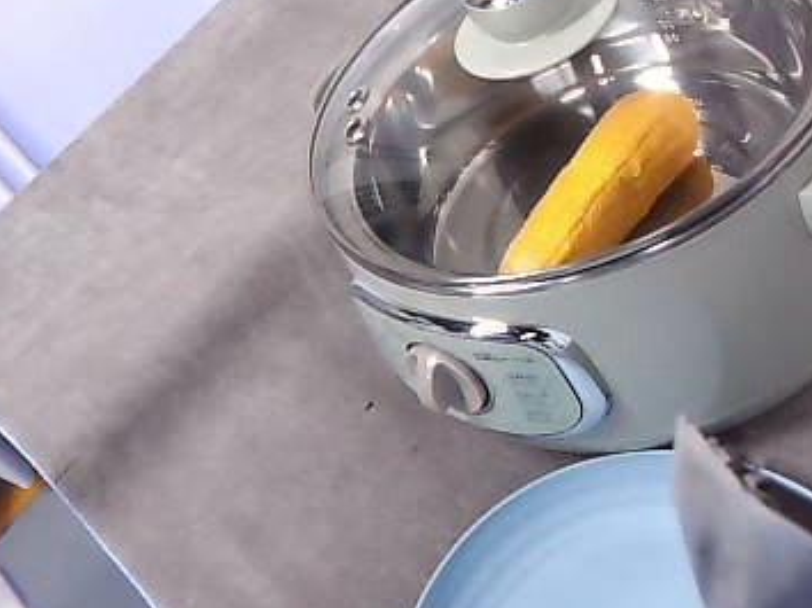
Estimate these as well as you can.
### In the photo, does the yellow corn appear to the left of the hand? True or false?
False.

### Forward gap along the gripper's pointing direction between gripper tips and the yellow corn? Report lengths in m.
Approximately 0.335 m.

